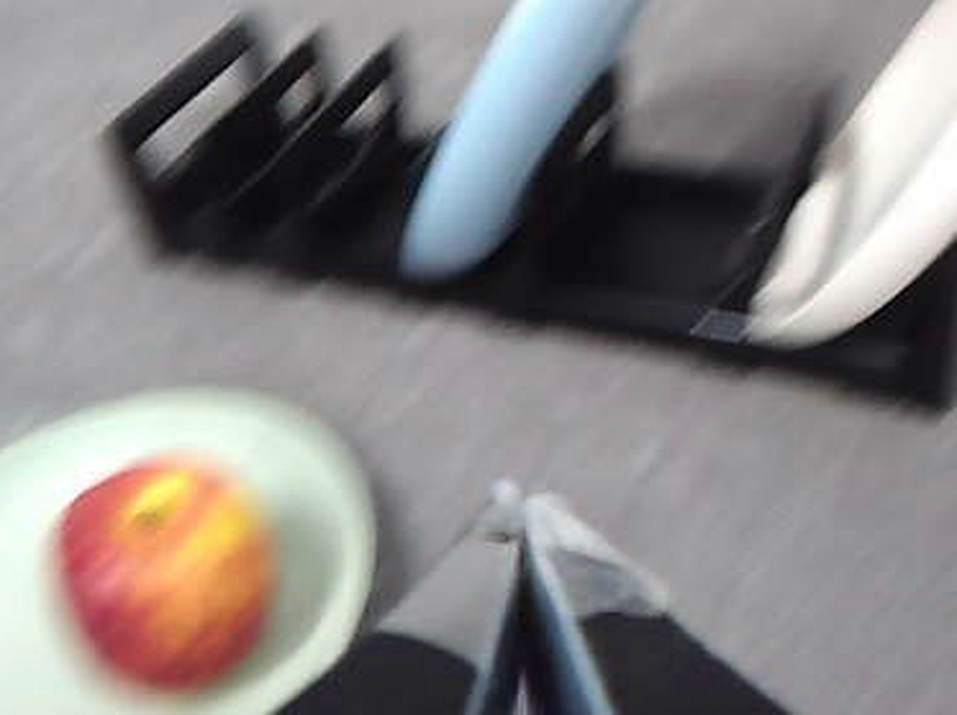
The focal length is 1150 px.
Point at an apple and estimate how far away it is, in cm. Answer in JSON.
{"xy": [165, 542], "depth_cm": 36.9}
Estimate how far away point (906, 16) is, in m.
0.67
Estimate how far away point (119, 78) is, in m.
0.76
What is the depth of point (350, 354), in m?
0.53
